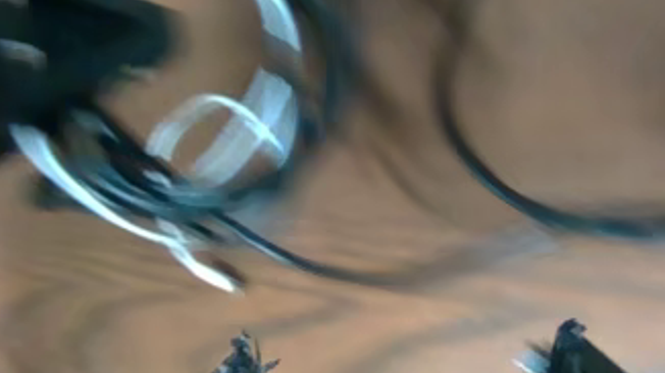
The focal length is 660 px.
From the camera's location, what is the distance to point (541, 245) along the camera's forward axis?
25.6 centimetres

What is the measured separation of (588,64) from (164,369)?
0.880 ft

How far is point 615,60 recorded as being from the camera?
25.4 cm

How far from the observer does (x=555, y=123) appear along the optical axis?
0.263 meters

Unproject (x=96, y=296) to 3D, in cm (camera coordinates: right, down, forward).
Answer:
(-14.3, 6.7, 42.2)

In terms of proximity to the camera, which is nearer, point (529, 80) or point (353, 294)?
point (529, 80)

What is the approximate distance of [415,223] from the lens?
29.4 cm

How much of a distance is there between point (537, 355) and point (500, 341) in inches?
0.62

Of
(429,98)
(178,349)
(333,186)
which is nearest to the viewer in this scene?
(429,98)

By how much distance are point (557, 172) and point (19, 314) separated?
37.8 cm

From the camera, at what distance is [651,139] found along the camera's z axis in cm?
23.8

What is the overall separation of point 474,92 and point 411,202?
57mm

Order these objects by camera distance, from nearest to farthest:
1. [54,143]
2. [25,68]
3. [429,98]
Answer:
[25,68], [54,143], [429,98]

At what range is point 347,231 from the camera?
0.316 metres

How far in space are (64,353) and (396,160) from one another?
25.7cm

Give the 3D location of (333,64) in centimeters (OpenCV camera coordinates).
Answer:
(0.1, -6.4, 34.5)

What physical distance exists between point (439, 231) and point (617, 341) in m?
0.085

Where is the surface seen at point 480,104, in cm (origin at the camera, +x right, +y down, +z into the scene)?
(6.6, -3.6, 28.7)

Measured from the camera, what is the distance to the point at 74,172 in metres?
0.224

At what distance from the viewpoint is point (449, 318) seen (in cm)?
27.4

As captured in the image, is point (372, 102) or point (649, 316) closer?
point (649, 316)

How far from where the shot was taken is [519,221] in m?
0.264
